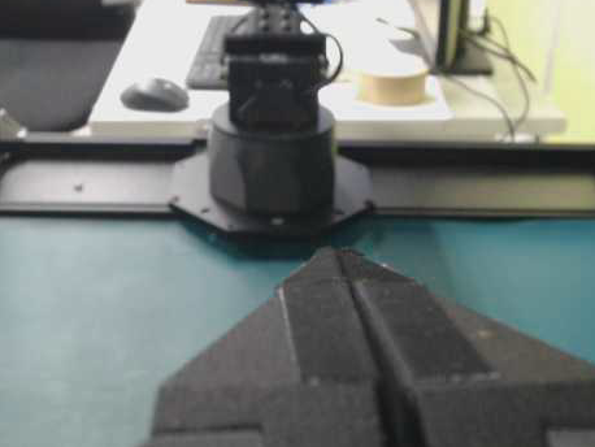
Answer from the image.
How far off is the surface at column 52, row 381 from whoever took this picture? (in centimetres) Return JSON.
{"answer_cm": 50}
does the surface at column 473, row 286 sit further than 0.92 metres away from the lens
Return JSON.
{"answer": false}
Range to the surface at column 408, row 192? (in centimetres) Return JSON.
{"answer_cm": 72}
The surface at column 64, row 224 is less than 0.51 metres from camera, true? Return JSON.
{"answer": false}
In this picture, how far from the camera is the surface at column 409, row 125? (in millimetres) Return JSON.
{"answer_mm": 973}
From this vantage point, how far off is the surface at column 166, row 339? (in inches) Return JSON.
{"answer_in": 21}
